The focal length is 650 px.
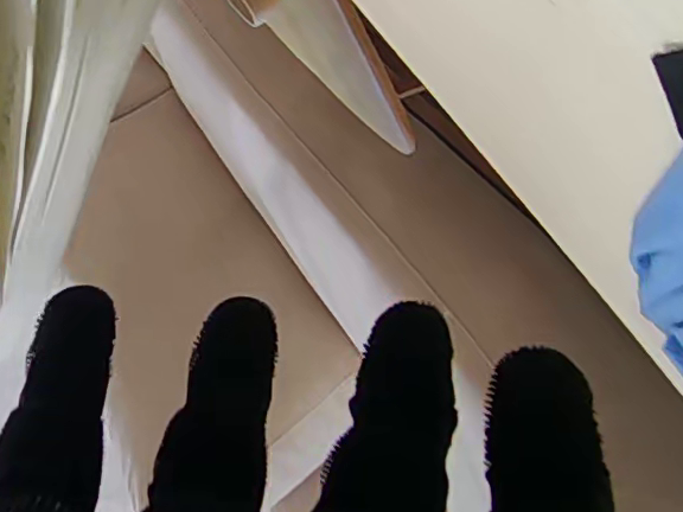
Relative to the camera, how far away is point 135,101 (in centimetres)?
69.7

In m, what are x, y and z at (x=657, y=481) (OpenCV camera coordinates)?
(0.216, 0.159, 0.532)

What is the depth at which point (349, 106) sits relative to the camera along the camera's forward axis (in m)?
0.680

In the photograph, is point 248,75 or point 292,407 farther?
point 248,75

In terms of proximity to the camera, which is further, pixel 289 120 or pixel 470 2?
pixel 289 120

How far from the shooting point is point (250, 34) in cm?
73.6

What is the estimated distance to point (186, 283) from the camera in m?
0.590

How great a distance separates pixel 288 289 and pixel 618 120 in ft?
0.979

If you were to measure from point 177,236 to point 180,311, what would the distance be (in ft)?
0.265

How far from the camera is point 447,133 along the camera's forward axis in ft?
2.144

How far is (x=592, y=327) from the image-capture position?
57.1cm

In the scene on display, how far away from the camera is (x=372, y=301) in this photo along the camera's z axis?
573 mm

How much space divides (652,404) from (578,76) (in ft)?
0.890

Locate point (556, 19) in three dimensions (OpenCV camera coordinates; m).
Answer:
(0.118, -0.134, 0.397)

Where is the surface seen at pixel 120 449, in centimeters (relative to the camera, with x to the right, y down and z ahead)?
(-17.9, 15.9, 51.1)

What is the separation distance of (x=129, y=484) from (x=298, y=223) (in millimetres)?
274

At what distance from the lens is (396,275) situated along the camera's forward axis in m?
0.581

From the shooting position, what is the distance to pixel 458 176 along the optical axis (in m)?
0.635

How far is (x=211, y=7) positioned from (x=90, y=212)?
0.312m

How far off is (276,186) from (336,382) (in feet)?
0.650

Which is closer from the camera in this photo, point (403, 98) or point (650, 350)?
point (650, 350)
